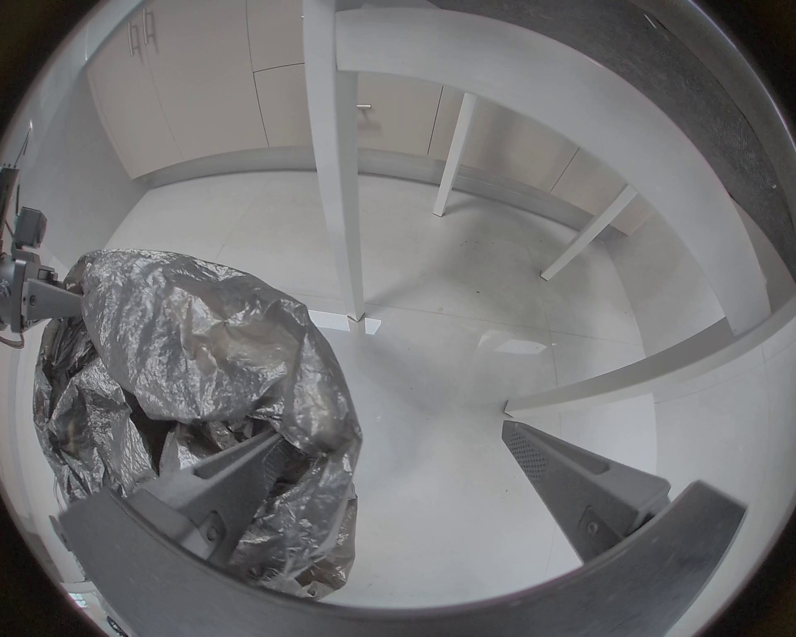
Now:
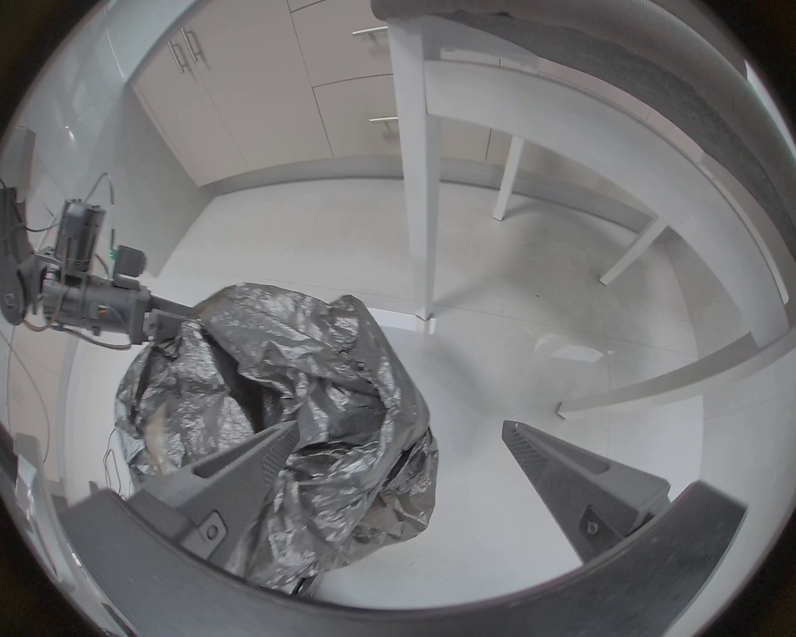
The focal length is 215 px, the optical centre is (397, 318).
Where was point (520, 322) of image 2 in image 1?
[460, 319]
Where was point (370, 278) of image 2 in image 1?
[299, 276]
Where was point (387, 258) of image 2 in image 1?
[318, 254]
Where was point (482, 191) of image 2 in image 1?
[422, 187]
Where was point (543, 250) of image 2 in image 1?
[484, 246]
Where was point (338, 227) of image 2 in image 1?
[268, 222]
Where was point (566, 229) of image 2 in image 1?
[507, 226]
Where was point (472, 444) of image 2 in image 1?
[417, 452]
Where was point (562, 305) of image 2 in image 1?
[504, 300]
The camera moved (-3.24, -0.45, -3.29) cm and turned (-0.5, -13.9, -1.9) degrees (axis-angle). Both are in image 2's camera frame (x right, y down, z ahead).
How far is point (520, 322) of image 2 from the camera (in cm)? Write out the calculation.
Same point in image 1: (460, 319)
Lens distortion: too large to triangulate
Depth ≈ 40.5 cm
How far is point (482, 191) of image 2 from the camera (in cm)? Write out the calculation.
Same point in image 1: (422, 187)
Lens distortion: too large to triangulate
Depth ≈ 58.8 cm
